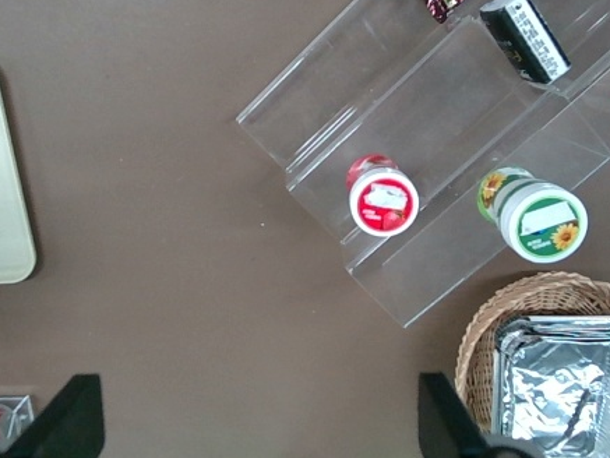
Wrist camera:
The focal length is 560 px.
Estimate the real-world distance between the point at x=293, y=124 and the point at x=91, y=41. roughly 22.1 cm
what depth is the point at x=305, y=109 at roughly 56.7 cm
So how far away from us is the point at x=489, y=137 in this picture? roughly 57.1 cm
